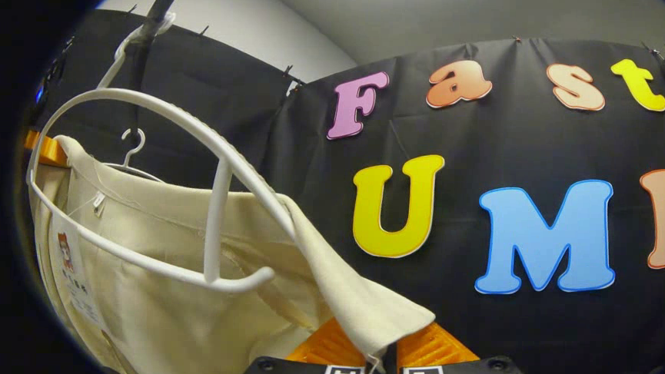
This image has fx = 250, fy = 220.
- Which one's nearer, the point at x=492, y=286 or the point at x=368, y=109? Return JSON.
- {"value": "point at x=492, y=286"}
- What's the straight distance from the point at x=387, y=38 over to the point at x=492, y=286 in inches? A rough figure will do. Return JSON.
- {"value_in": 106}
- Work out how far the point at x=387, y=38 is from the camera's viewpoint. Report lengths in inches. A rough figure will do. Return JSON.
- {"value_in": 85}
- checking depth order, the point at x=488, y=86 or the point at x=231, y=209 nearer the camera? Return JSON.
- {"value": "point at x=231, y=209"}
